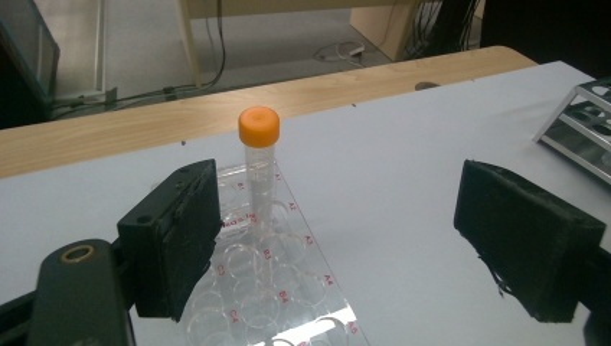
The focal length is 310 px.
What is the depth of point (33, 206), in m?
0.251
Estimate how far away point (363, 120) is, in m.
0.362
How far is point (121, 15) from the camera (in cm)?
205.3
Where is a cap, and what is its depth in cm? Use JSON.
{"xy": [258, 126], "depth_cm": 15.3}
